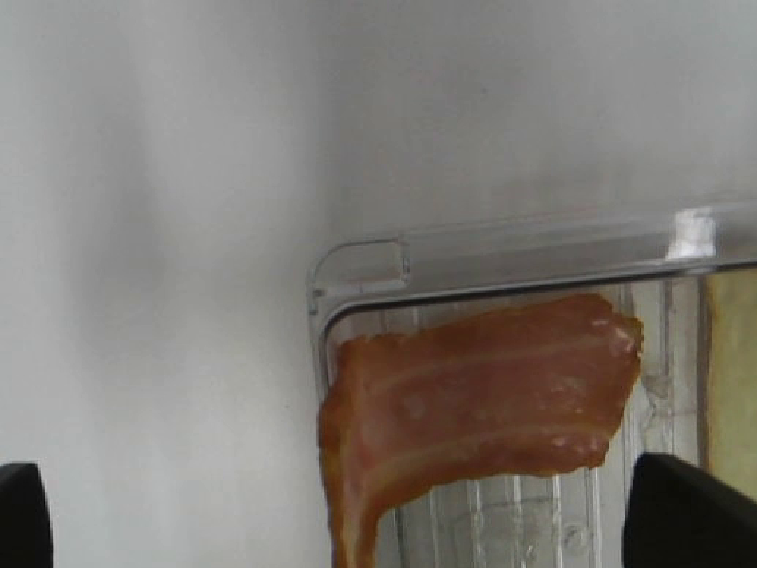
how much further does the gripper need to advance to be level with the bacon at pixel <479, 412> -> 7 centimetres
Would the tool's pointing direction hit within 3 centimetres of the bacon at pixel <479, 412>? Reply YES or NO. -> NO
